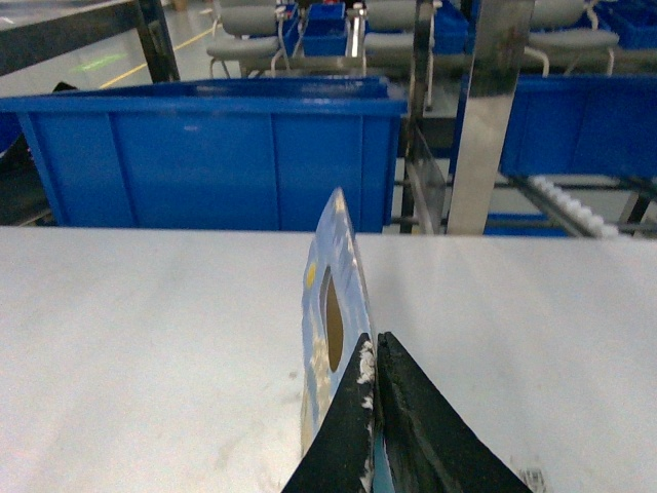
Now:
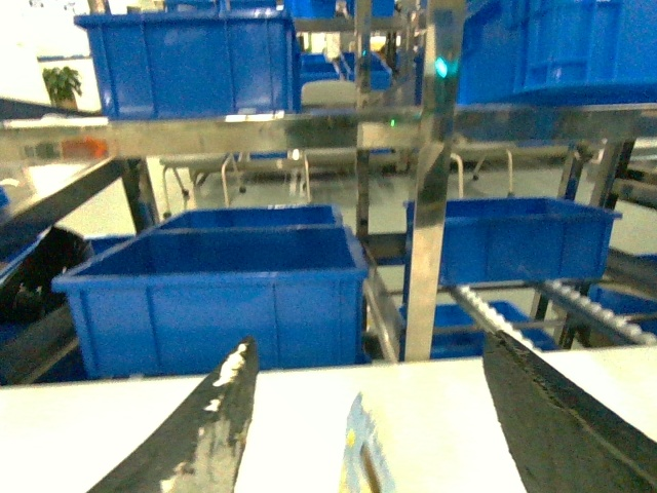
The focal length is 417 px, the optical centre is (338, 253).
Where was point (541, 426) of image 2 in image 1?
on the gripper
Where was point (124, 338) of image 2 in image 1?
[92, 184]
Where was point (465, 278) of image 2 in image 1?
[542, 166]
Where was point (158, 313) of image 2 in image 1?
[128, 152]
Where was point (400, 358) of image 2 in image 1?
[441, 233]
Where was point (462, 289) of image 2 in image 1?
[536, 179]
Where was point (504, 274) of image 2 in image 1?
[595, 165]
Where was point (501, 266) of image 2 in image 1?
[592, 153]
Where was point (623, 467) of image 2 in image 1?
on the gripper
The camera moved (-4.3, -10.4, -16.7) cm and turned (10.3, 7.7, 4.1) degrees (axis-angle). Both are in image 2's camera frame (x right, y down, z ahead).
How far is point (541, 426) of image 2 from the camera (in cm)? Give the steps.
Match in image 1: it moves with the camera, so can't triangulate
Depth by eye ~ 8.0 cm
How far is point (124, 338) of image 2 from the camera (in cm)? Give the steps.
Match in image 1: (92, 184)
Lens distortion: small
Corrected for the turn = (92, 184) rotated by (-10.3, -7.7, -4.1) degrees = (10, 278)
Shift in x = 10 - 124 = -114 px
Pixels from centre = 10 - 338 = -328 px
Depth = (focal length * move right - pixels from centre * move ahead) / shift = (417 * (-4.3) - (-328) * (-16.7)) / (-114) = (-1793.1 - 5477.6) / (-114) = -7270.7 / (-114) = 63.8 cm
